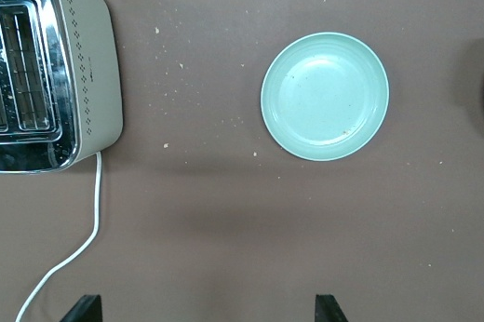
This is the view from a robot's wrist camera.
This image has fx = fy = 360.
Q: I'm wondering how far the blue plate near (x=326, y=85) is from the toaster near (x=23, y=35).
A: 42.4 cm or so.
Q: From the camera, how far is the toaster?
A: 42.4 cm or so.
Q: The blue plate near (x=326, y=85) — depth?
A: Depth: 57.2 cm.
Q: How much is the width of the blue plate near (x=326, y=85)?
A: I'd estimate 19.9 cm.
